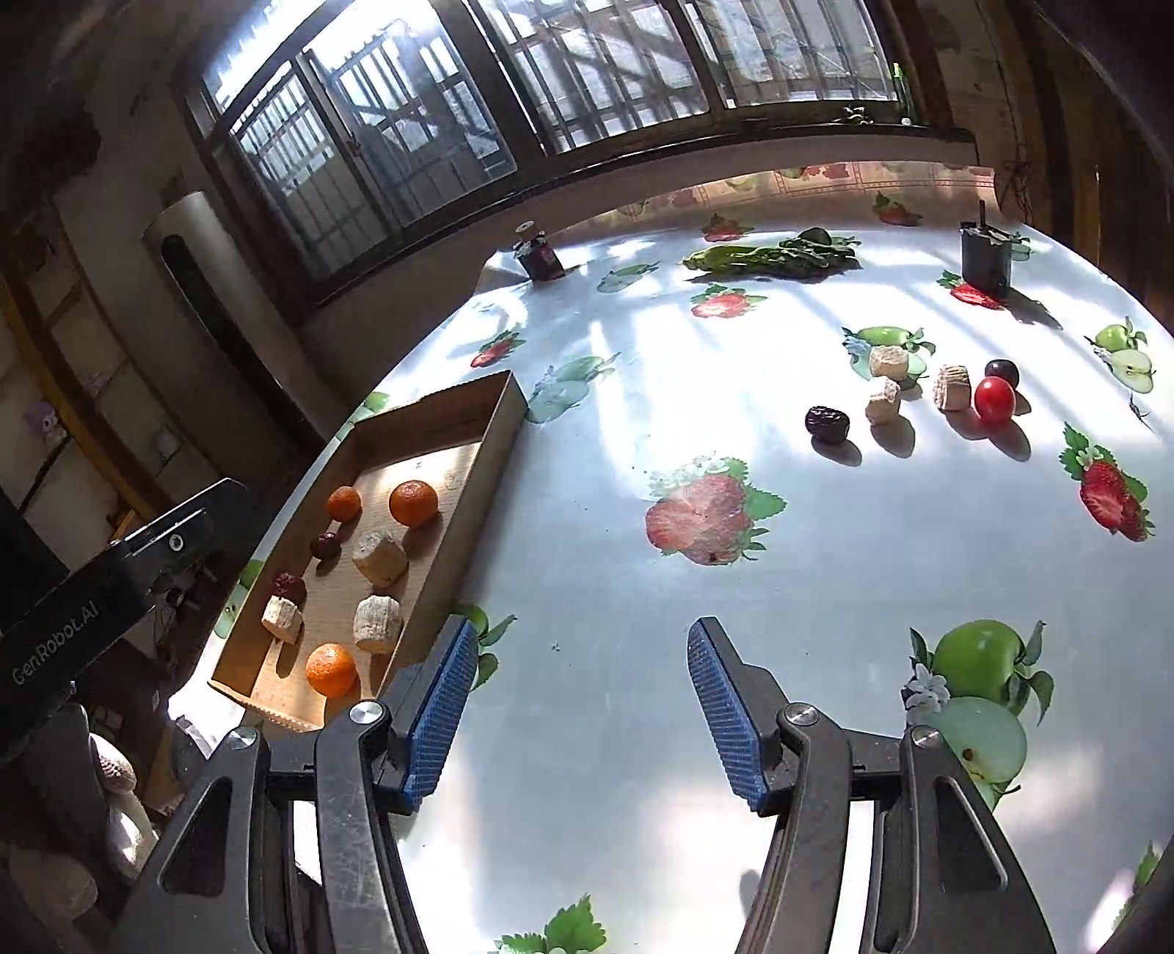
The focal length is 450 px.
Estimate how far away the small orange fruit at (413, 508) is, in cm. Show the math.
Real size ≈ 3.3 cm
Edges: (413, 480), (413, 528)
Apparent size = 528 - 480 = 48 px
Depth = focal length · real size / apparent size = 450 · 3.3 / 48 = 30.9 cm
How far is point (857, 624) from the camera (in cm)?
15.6
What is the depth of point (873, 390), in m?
0.207
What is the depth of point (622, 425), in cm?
30.5
